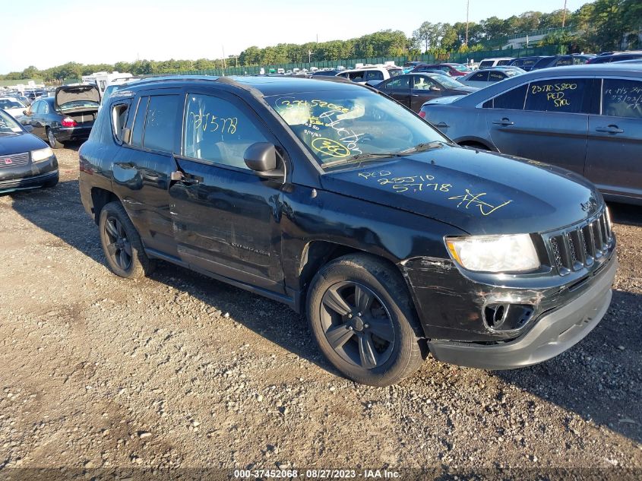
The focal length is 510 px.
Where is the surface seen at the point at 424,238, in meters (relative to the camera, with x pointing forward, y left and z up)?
(2.69, -0.54, 0.01)

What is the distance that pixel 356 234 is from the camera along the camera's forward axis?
2934mm

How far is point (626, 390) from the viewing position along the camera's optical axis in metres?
3.01

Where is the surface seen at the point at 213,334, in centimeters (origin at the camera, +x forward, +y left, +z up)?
(399, 83, -73)

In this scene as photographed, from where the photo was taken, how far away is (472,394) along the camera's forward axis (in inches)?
122

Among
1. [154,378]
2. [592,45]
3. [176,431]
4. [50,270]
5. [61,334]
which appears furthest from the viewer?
[592,45]

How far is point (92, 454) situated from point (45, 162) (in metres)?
7.75

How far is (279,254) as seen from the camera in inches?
134

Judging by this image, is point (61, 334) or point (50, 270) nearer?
point (61, 334)

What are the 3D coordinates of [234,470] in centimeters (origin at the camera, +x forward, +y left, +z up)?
(262, 44, -117)

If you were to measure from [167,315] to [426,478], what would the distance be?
105 inches

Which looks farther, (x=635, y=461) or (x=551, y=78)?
(x=551, y=78)

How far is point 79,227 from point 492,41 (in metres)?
84.6

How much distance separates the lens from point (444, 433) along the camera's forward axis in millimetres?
2791

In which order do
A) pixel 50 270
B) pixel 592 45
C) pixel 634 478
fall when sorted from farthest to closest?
pixel 592 45 > pixel 50 270 > pixel 634 478

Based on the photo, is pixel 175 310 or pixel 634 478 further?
pixel 175 310

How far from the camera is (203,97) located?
396 centimetres

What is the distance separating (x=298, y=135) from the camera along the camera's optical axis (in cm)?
342

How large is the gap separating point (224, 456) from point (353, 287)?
1.18 m

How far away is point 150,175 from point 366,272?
2.30 metres

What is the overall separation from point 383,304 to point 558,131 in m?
4.08

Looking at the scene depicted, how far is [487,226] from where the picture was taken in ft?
8.60

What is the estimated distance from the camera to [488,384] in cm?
317
